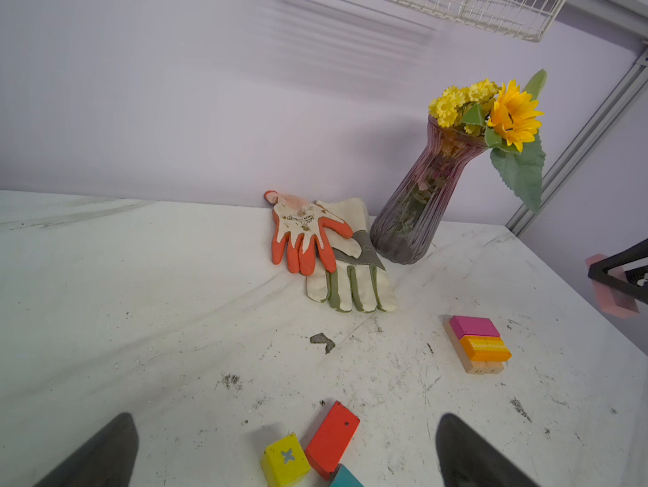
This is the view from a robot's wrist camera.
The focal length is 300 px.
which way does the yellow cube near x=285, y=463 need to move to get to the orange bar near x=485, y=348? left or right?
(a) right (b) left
a
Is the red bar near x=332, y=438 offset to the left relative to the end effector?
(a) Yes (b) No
b
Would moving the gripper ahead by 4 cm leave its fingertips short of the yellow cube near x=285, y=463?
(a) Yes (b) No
a
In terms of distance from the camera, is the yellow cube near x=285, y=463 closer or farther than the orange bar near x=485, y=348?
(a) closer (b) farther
a
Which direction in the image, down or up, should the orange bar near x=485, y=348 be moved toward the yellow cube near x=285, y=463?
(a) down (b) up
a
